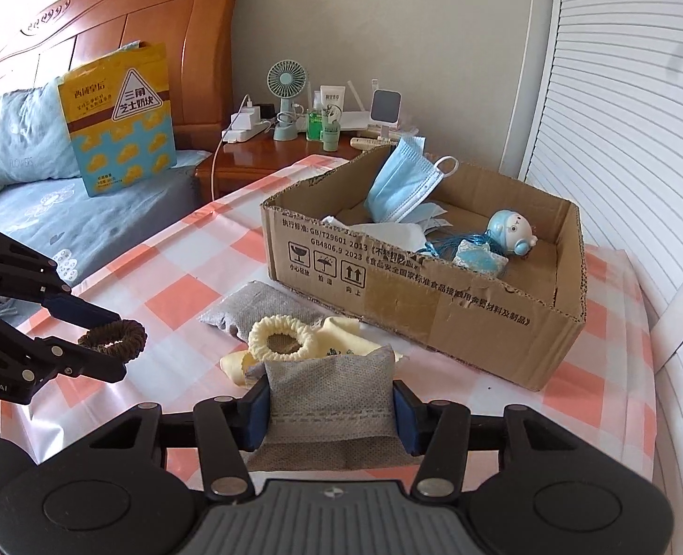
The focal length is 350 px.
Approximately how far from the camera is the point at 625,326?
0.284 metres

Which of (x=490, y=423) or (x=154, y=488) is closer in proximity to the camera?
(x=154, y=488)

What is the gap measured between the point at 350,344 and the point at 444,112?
91.4cm

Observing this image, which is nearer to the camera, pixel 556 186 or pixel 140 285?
pixel 140 285

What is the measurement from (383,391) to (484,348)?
0.134m

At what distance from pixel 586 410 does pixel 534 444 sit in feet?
0.676

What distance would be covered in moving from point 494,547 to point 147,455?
0.068m

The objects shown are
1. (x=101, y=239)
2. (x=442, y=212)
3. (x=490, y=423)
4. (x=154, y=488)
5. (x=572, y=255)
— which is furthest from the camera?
(x=101, y=239)

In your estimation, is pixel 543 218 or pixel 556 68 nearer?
pixel 543 218

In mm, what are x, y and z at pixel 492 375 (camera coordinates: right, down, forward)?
(116, 73, 242)

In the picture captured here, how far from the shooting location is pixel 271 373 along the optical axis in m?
0.130

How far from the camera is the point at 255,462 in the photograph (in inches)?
4.58

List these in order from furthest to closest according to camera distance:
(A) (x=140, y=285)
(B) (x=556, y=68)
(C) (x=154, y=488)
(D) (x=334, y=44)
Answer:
(D) (x=334, y=44) > (B) (x=556, y=68) > (A) (x=140, y=285) > (C) (x=154, y=488)

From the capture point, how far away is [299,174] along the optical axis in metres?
0.512

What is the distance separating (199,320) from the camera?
0.277 m

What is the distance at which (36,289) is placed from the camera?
160mm

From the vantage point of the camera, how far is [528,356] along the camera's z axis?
0.209 metres

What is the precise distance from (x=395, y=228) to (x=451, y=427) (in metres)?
0.259

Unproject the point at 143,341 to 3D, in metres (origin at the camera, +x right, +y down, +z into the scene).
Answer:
(-0.124, 0.039, 0.192)

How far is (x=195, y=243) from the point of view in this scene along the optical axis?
1.198 ft

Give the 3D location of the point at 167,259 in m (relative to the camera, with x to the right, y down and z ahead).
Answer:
(-0.185, -0.022, 0.342)

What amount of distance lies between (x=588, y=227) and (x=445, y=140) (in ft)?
1.798

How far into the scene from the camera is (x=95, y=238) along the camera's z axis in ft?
1.741
